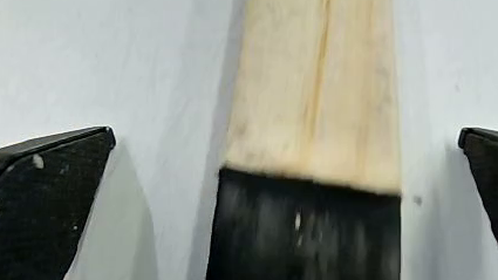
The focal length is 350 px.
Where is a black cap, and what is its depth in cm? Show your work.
Position in the image: (304, 258)
Edge pixels: (209, 245), (400, 271)
Size in pixels = sqrt((400 - 209)**2 + (271 - 245)**2) = 193 px
Real size ~ 4.4 cm
Depth = focal length * real size / size in pixels = 350 * 4.4 / 193 = 8.0 cm
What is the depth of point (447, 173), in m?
0.101
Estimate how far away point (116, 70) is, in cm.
11.1
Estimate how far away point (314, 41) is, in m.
0.098
